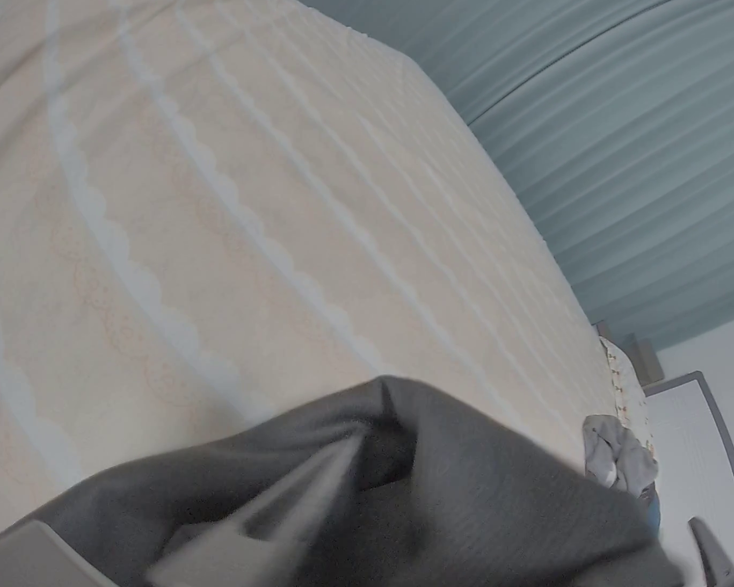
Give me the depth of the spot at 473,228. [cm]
42.2 centimeters
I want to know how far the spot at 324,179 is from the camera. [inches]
9.3 inches
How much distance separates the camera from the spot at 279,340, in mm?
152 millimeters
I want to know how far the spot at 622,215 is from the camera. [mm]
930 millimeters
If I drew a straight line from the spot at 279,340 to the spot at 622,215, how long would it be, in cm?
150.4 centimeters
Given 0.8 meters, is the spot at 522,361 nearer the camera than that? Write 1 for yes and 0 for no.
1
